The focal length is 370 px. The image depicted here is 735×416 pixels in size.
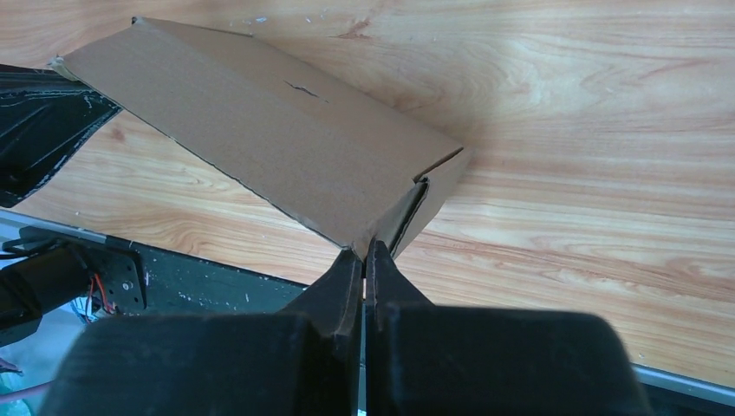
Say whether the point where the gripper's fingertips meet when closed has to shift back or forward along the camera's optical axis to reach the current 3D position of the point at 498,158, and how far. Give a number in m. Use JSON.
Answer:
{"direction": "forward", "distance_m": 0.086}

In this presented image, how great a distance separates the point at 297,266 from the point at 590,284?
22.1 centimetres

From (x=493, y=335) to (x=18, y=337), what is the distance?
0.493 meters

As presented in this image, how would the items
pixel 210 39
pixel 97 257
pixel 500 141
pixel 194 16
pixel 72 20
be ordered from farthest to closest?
pixel 97 257
pixel 72 20
pixel 194 16
pixel 500 141
pixel 210 39

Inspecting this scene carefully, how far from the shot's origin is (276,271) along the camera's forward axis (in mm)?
335

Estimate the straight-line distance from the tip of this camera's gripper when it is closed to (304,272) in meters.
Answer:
0.184

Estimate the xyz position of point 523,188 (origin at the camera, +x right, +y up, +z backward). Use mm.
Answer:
(101, 11, -235)

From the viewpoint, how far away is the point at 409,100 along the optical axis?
0.800 ft

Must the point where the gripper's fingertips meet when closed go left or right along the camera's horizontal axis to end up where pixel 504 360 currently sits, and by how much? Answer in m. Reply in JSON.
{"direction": "right", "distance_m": 0.018}

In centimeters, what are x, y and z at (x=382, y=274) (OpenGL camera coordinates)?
(0.5, -1.9, -10.5)

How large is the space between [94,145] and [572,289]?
445 mm

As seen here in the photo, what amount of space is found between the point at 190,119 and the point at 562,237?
0.729ft

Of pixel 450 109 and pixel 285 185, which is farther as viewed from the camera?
pixel 450 109

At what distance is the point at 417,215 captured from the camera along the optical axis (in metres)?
0.167

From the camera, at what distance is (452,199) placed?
0.836 ft

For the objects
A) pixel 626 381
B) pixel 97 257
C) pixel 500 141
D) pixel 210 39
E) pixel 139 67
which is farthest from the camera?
pixel 97 257

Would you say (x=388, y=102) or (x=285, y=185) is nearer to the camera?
(x=285, y=185)

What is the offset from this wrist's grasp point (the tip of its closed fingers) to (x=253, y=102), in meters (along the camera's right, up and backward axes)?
(-0.043, 0.063, -0.014)

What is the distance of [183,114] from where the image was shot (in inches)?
6.08

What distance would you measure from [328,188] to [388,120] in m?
0.083

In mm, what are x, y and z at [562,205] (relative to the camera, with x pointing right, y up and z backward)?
(123, 0, -230)

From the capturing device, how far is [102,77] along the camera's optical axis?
0.554ft

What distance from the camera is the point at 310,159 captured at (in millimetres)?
146

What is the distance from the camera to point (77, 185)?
404mm

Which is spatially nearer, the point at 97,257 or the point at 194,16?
the point at 194,16

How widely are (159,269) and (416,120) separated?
0.319 m

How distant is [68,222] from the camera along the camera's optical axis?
433 mm
